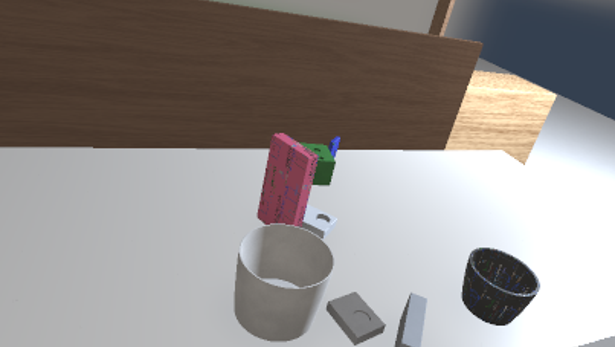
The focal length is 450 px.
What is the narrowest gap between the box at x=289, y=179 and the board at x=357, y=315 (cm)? 13 cm.
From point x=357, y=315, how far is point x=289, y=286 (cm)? 10 cm.
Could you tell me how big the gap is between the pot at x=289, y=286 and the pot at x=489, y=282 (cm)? 22 cm.
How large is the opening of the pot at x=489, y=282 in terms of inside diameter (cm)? 9 cm.
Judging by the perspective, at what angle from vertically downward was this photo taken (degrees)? 62 deg.
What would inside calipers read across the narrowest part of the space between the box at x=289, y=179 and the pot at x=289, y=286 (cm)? 8 cm.
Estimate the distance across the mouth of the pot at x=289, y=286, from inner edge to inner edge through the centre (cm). 12 cm.
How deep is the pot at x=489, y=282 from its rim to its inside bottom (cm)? 6 cm.
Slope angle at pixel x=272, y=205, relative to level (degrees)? 90 deg.
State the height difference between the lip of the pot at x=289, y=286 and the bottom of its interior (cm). 9 cm.
